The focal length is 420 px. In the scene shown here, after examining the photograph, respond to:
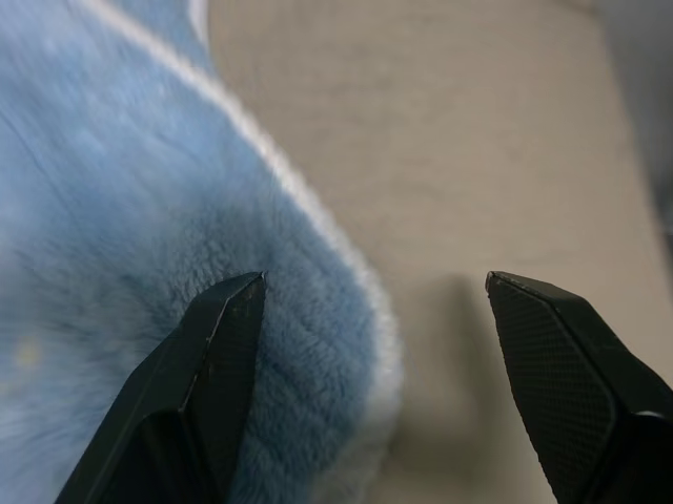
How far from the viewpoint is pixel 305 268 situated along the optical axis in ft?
0.336

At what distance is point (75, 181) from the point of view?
0.100 metres

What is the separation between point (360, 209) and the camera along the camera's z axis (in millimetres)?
130

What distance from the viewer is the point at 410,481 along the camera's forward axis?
0.284ft

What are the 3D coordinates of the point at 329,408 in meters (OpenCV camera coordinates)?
(-0.001, 0.033, 0.088)

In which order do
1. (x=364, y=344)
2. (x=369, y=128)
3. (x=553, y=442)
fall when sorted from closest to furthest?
1. (x=553, y=442)
2. (x=364, y=344)
3. (x=369, y=128)

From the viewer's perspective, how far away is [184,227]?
100 mm

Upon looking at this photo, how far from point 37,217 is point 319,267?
0.217 ft

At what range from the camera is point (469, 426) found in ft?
0.308

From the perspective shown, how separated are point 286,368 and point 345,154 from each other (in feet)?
0.269

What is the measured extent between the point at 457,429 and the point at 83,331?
0.275ft

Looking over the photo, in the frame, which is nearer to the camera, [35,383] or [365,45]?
[35,383]

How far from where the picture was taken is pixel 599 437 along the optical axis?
6.2 cm

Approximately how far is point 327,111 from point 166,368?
0.121m

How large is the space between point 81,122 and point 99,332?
5.8 centimetres

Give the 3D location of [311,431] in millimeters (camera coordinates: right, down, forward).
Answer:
(-5, 37, 86)

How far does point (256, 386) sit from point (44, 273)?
0.052m

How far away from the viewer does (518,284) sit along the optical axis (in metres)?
0.092

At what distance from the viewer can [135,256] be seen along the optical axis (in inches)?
3.72

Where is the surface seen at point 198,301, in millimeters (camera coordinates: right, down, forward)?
(-26, 9, 78)

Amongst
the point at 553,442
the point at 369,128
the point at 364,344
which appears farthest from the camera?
the point at 369,128

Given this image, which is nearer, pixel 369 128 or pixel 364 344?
pixel 364 344

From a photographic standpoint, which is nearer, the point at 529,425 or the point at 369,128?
the point at 529,425
